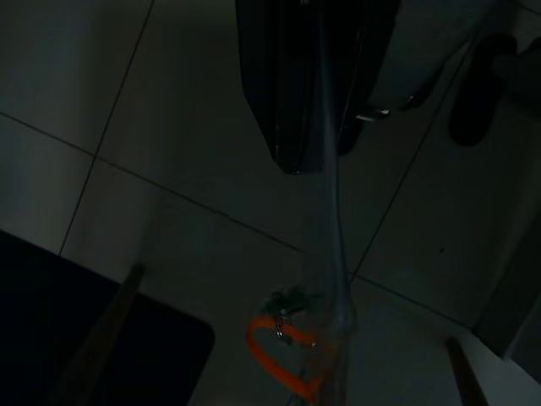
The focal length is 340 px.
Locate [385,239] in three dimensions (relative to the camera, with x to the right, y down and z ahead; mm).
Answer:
(236, 65, 701)

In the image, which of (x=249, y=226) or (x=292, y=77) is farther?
(x=249, y=226)

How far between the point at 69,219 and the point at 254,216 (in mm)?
415

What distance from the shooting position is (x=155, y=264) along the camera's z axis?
0.752 metres

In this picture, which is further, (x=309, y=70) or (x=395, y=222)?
(x=395, y=222)

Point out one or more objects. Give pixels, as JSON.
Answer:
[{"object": "keys", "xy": [282, 334]}]

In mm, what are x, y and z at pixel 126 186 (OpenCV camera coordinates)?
(-318, -49, 726)

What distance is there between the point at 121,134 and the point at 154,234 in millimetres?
226

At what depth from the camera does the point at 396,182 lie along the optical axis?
0.679 m

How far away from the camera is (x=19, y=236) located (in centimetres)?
76.0

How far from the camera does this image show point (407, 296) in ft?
2.356

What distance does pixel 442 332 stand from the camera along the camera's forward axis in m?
0.723

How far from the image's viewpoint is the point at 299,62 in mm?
67

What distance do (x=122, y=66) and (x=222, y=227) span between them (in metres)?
0.394

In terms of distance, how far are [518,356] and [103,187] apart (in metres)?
0.884

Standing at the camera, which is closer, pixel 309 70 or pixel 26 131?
pixel 309 70

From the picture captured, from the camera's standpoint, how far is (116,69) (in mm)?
686

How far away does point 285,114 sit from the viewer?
7.8 cm
